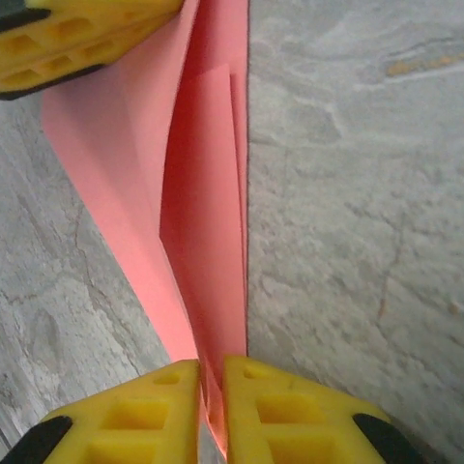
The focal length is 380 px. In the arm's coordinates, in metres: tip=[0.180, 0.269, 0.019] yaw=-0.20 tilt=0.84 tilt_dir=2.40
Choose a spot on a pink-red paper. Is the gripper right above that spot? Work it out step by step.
Pink-red paper: at (146, 132)
Going straight down, the gripper lands at: (219, 372)
Offset right in the picture ~ -0.026 m
Offset up in the picture ~ 0.064 m
Picture right, in the arm's axes = (cos(yaw), sin(yaw)) = (cos(-0.20), sin(-0.20)) = (0.980, -0.199)
Picture up, in the arm's axes = (-sin(yaw), cos(yaw)) = (0.199, 0.980)
Move = offset right * picture right + offset up * picture up = -0.026 * (0.980, -0.199) + 0.064 * (0.199, 0.980) = (-0.013, 0.068) m
New position = tip + move = (0.180, 0.269) + (-0.013, 0.068) = (0.167, 0.337) m
Length of the move = sqrt((-0.013)**2 + 0.068**2) = 0.069 m
Lined up (within 0.02 m)? 0.069 >= 0.02, so no
